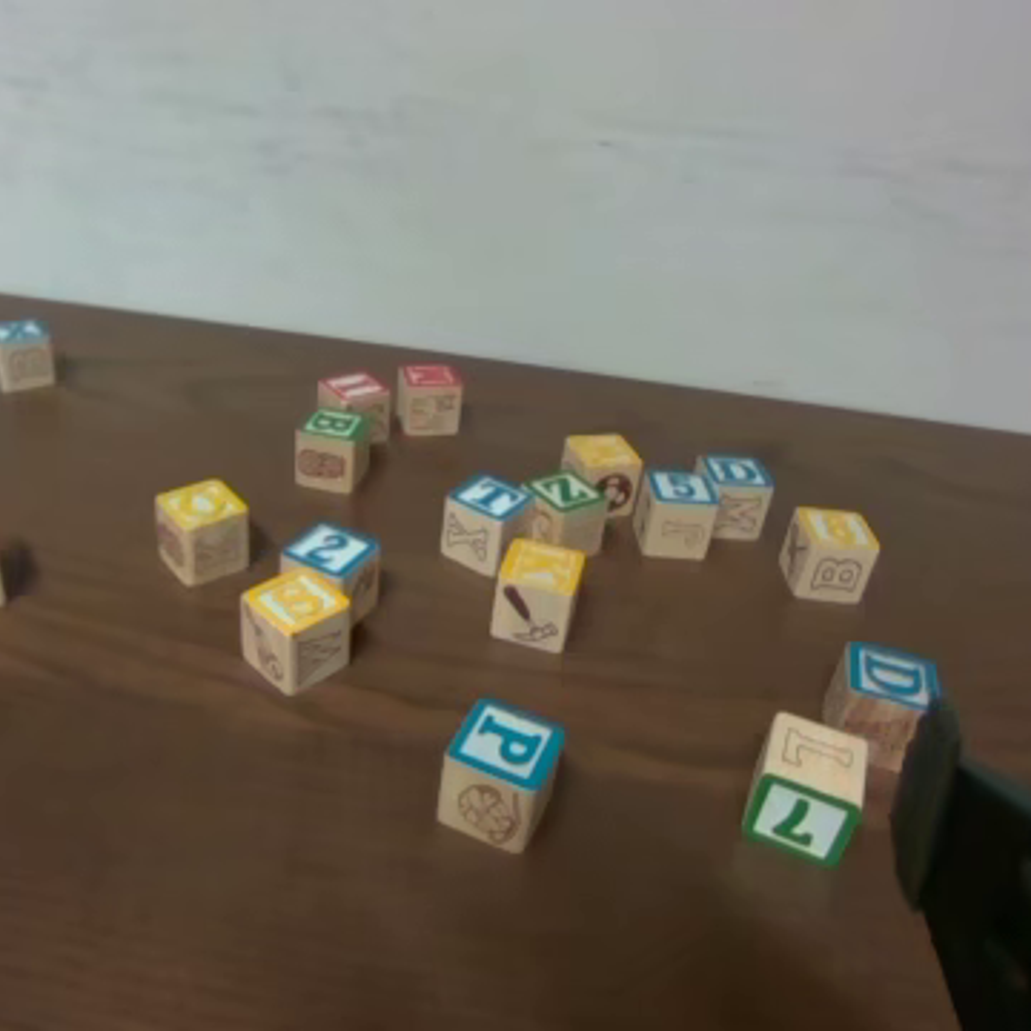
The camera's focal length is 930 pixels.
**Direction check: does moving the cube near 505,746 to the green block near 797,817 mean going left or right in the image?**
right

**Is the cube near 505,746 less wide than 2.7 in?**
Yep

